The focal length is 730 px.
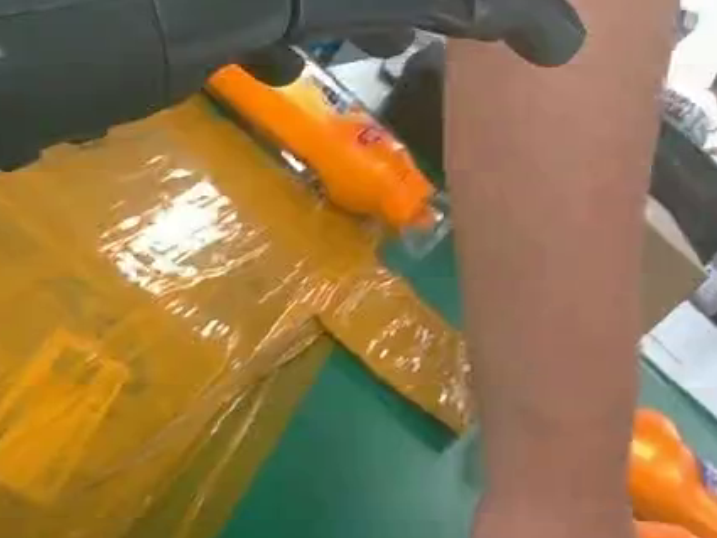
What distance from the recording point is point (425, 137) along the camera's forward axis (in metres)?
0.908

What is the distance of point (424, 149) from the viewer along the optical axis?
2.997 feet

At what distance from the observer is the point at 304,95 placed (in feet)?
1.858

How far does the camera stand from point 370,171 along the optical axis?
56.8 cm
